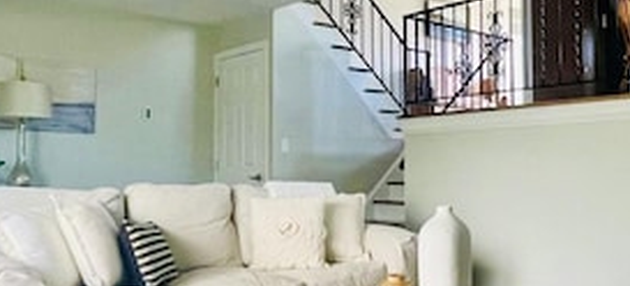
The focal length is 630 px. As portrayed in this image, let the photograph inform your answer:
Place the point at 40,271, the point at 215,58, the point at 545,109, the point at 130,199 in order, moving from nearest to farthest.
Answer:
1. the point at 40,271
2. the point at 130,199
3. the point at 545,109
4. the point at 215,58

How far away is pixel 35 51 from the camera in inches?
205

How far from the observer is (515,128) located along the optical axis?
408 centimetres

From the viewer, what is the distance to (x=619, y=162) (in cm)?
352

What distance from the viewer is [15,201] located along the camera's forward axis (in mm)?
2804

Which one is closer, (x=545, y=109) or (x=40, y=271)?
(x=40, y=271)

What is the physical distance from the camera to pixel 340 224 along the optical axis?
3.43 metres

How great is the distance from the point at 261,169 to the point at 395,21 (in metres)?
2.44

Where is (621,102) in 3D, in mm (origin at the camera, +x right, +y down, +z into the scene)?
(1769, -231, 3512)

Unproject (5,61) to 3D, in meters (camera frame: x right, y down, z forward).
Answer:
(-2.29, -0.59, 5.07)

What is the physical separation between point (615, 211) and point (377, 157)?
280 cm

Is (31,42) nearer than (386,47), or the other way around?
(31,42)

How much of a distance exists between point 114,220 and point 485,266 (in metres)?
2.53

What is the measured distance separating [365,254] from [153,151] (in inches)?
115

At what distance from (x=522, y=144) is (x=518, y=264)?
31.1 inches

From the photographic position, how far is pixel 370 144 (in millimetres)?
6060

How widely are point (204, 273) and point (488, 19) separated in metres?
5.73

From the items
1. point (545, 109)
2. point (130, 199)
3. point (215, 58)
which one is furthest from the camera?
point (215, 58)

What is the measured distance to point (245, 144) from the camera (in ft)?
18.7

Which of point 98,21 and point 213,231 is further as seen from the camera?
point 98,21

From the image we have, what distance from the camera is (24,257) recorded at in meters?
2.46

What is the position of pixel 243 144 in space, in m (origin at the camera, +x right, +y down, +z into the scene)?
(-0.61, 0.03, 5.72)

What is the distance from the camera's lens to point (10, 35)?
202 inches
